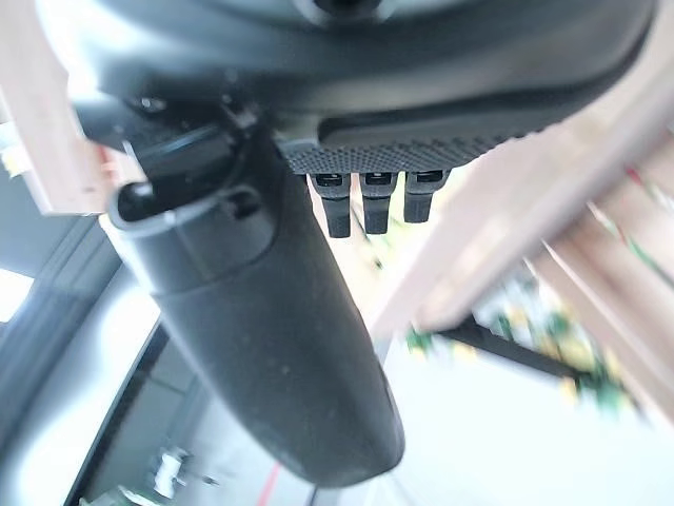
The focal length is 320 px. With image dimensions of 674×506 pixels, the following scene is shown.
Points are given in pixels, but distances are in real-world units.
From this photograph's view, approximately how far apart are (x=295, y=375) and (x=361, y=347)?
0.060 ft

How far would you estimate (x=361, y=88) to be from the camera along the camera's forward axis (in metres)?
0.05

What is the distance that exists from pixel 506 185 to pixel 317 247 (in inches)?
6.54

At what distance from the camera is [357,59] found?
0.04 metres

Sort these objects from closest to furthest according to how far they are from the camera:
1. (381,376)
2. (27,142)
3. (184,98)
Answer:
(184,98) → (381,376) → (27,142)

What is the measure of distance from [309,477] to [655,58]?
231 millimetres

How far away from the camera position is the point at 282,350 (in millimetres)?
67

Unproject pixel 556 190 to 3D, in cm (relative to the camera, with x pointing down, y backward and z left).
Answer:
(-4.8, -20.6, -14.6)

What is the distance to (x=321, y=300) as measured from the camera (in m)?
0.07

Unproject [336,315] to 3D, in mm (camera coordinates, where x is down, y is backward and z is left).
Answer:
(12, -71, -1)

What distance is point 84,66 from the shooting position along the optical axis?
43mm

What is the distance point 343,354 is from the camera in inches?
2.92

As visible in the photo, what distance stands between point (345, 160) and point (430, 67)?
0.04 m

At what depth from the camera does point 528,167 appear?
0.594ft

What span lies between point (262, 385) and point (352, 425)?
2.9 centimetres

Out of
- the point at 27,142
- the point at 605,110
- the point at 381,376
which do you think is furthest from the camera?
the point at 27,142

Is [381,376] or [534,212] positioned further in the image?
[534,212]

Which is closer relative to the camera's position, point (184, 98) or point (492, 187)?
point (184, 98)

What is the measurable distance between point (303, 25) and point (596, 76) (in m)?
0.05

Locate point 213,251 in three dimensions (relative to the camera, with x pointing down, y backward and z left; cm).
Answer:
(-0.2, -5.5, 2.1)

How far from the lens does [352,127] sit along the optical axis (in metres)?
0.06

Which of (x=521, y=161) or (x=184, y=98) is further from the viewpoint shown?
(x=521, y=161)

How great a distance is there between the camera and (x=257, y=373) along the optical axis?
0.227 ft
